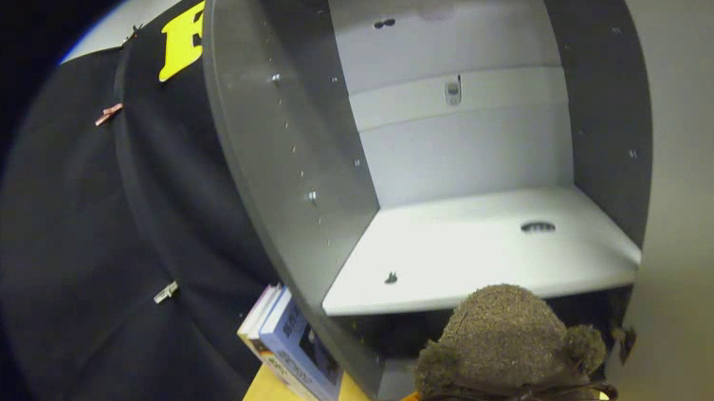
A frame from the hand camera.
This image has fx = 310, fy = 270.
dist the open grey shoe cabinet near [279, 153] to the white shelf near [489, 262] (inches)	10.0
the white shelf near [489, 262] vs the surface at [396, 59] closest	white shelf near [489, 262]
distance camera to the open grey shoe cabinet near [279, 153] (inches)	12.5
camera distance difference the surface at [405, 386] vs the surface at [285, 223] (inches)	2.5
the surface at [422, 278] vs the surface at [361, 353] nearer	surface at [422, 278]
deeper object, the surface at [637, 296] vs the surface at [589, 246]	surface at [589, 246]
